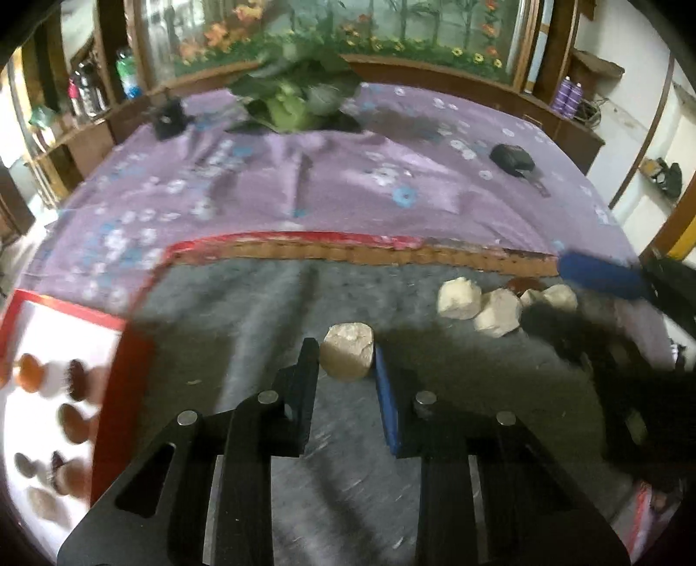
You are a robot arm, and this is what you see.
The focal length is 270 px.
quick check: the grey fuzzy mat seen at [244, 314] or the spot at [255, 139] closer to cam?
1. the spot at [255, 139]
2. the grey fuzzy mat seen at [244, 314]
2. the grey fuzzy mat seen at [244, 314]

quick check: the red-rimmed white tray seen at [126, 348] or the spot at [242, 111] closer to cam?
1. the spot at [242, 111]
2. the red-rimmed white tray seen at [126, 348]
2. the red-rimmed white tray seen at [126, 348]

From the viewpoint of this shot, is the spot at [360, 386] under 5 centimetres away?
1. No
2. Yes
1. No

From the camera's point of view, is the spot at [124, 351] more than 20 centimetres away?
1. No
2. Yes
1. No

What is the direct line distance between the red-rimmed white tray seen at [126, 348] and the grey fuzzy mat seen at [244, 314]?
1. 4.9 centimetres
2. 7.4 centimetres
2. 7.4 centimetres

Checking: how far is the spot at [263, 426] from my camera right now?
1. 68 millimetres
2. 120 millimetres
1. 68 millimetres

